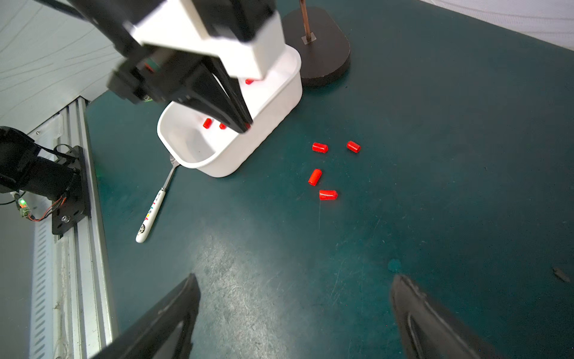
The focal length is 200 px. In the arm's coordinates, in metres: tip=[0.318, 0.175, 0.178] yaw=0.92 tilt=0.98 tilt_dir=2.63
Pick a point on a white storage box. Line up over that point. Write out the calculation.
White storage box: at (208, 147)
Where the gripper would land: (320, 293)
Gap right in the picture: about -0.196 m
Gap up in the picture: about 0.225 m
Picture right, in the arm's axes = (cos(yaw), sin(yaw)) = (cos(0.92), sin(0.92)) = (0.606, 0.796)
Picture up, in the arm's axes = (-sin(yaw), cos(yaw)) = (-0.796, 0.606)
Move = gap right * picture right + gap up * picture up = -0.196 * (0.606, 0.796) + 0.225 * (-0.796, 0.606) = (-0.298, -0.020) m
New position = tip + move = (0.318, 0.175) + (-0.298, -0.020) = (0.020, 0.155) m
Distance to move = sqrt((-0.298)^2 + (-0.020)^2) = 0.299 m
Lined up before moving (within 0.02 m)? 0.299 >= 0.02, so no
